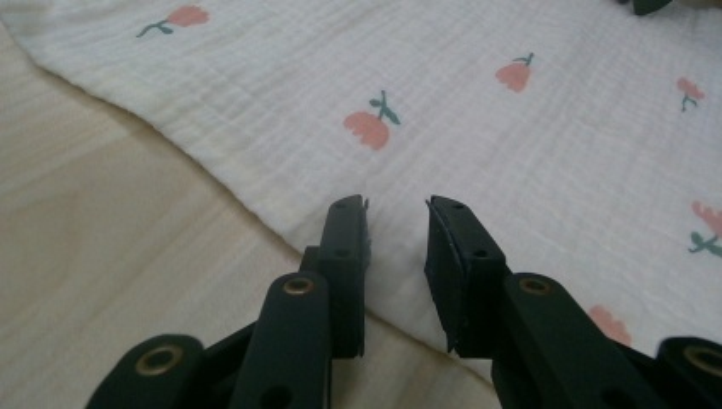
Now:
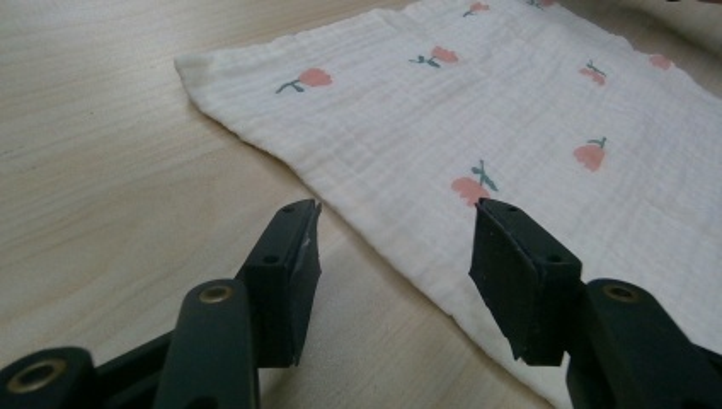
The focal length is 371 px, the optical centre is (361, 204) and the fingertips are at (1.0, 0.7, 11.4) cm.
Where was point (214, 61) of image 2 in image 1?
[54, 4]
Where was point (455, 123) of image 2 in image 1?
[356, 53]
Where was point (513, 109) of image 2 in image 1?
[429, 32]
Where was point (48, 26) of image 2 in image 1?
out of view
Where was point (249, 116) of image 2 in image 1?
[97, 66]
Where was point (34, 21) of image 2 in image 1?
out of view
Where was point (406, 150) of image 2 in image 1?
[292, 89]
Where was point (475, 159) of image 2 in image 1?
[377, 90]
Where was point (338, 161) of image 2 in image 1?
[206, 108]
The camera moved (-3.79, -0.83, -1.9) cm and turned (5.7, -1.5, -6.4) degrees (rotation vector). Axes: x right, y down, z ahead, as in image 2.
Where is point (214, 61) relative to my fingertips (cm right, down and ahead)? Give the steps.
In image 1: (54, 4)
Lens distortion: small
With the camera's turn undone = (54, 4) rotated by (-5.7, 1.5, 6.4) degrees = (105, 23)
Parallax in x = 105 - 214 = -109 px
Pixels from centre = 105 - 361 = -256 px
Depth = (focal length · move right - pixels from centre · move ahead) / parallax = (371 · (-3.79) - (-256) · (-1.9)) / (-109) = (-1406.09 - 486.4) / (-109) = -1892.49 / (-109) = 17.4 cm
Right of the camera = (x - centre x) · depth / focal length = (214 - 361) · 17.4 / 371 = -6.9 cm
Down from the camera = (y - centre y) · depth / focal length = (61 - 204) · 17.4 / 371 = -6.7 cm
From the fingertips = (right, down, depth) - fingertips = (-6.9, -6.7, 17.4) - (1.0, 0.7, 11.4) = (-7.9, -7.4, 6.0) cm
If I closed now, would that point be between the fingertips? no
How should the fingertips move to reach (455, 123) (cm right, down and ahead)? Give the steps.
In image 1: (356, 53)
Lens distortion: small
With the camera's turn undone = (356, 53) rotated by (-5.7, 1.5, 6.4) degrees = (380, 95)
Parallax in x = 380 - 455 = -75 px
Pixels from centre = 380 - 361 = 19 px
Depth = (focal length · move right - pixels from centre · move ahead) / parallax = (371 · (-3.79) - 19 · (-1.9)) / (-75) = (-1406.09 - (-36.1)) / (-75) = -1369.99 / (-75) = 18.3 cm
Right of the camera = (x - centre x) · depth / focal length = (455 - 361) · 18.3 / 371 = 4.6 cm
Down from the camera = (y - centre y) · depth / focal length = (123 - 204) · 18.3 / 371 = -4.0 cm
From the fingertips = (right, down, depth) - fingertips = (4.6, -4.0, 18.3) - (1.0, 0.7, 11.4) = (3.6, -4.7, 6.9) cm
If I closed now, would that point be between the fingertips? no
